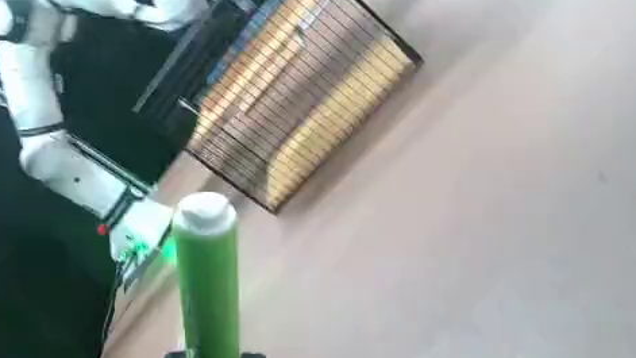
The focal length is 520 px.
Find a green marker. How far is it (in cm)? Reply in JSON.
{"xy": [204, 222], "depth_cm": 12.2}
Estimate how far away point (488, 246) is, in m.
0.381
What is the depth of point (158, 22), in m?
0.983
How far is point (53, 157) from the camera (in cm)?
124.1
